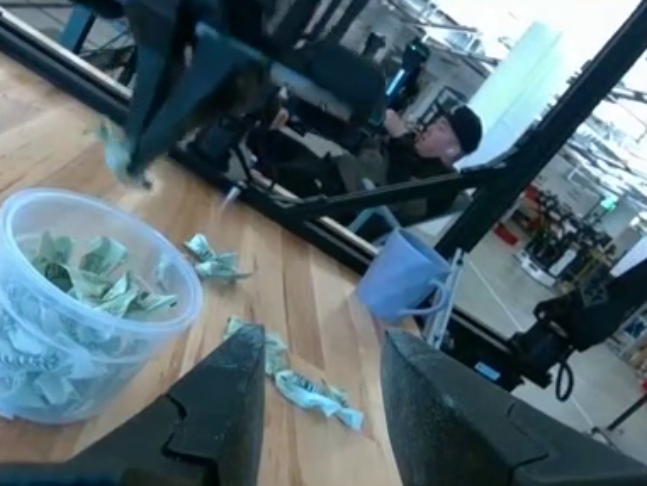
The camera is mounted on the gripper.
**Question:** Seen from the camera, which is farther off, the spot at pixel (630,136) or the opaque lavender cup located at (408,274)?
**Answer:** the spot at pixel (630,136)

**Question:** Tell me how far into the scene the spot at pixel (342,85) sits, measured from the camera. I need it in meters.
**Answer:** 0.264 m

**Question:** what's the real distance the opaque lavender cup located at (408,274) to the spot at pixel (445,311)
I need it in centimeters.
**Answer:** 12.2 cm

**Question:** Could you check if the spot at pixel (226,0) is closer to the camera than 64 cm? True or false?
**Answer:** true

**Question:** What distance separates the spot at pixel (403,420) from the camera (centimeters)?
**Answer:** 10.0 cm

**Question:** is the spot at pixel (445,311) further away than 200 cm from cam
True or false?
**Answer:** false

